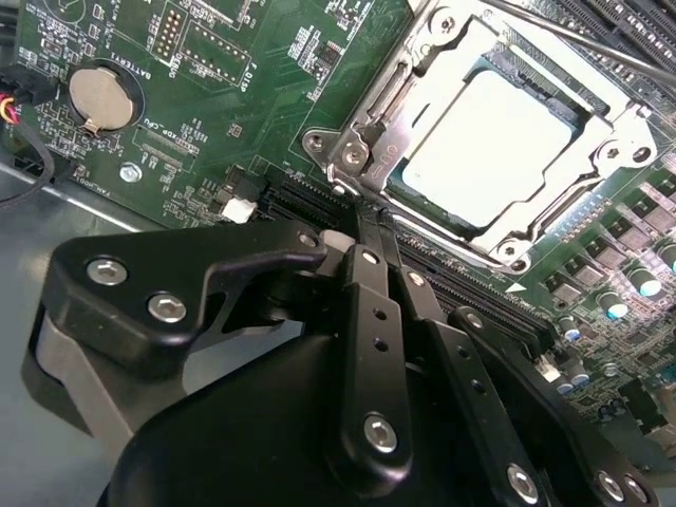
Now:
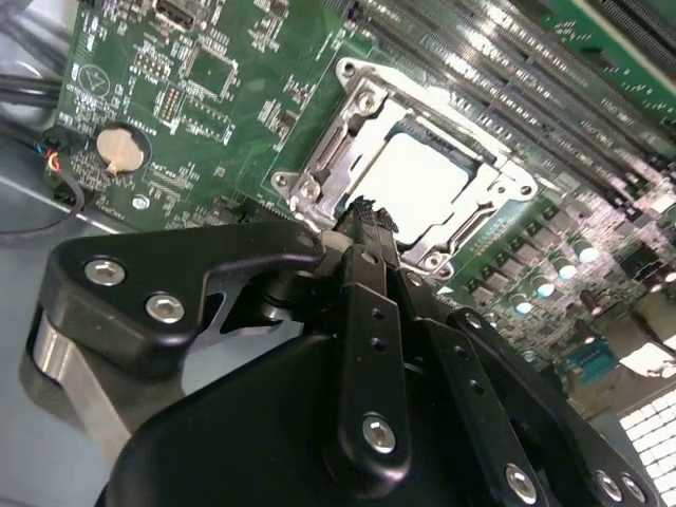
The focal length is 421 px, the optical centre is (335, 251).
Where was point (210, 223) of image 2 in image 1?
[219, 205]
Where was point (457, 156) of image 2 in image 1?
[558, 106]
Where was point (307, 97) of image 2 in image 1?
[358, 22]
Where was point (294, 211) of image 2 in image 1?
[332, 183]
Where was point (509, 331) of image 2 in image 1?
[590, 338]
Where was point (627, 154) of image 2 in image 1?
out of view
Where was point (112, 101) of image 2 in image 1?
[90, 30]
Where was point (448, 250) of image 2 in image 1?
[529, 236]
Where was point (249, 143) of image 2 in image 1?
[275, 89]
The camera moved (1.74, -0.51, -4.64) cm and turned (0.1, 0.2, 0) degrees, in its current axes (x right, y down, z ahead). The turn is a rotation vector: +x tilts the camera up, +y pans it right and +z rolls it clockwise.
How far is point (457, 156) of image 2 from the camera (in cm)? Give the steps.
Same point in image 1: (558, 106)
Lens distortion: small
Corrected for the turn = (558, 106) rotated by (-0.1, -0.2, 0) degrees = (556, 107)
Shift in x = 556 - 457 = 99 px
Pixels from centre = 556 - 335 = 221 px
Depth = (focal length · move right - pixels from centre · move ahead) / shift = (421 · 1.74 - 221 · (-4.64)) / 99 = (732.54 - (-1025.44)) / 99 = 1757.98 / 99 = 17.8 cm
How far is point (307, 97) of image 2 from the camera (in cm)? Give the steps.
Same point in image 1: (358, 22)
Lens distortion: small
Corrected for the turn = (358, 22) rotated by (-0.1, -0.2, 0) degrees = (357, 23)
Shift in y = 23 - 97 = -74 px
Pixels from centre = 23 - 251 = -228 px
Depth = (focal length · move down - pixels from centre · move ahead) / shift = (421 · (-0.51) - (-228) · (-4.64)) / (-74) = (-214.71 - 1057.92) / (-74) = -1272.63 / (-74) = 17.2 cm
